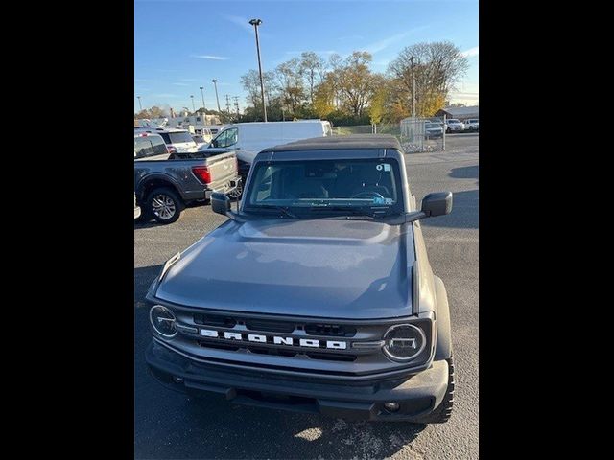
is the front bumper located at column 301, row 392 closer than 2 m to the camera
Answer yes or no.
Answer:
no
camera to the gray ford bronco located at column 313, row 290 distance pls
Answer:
Roughly 2.573 m from the viewpoint.
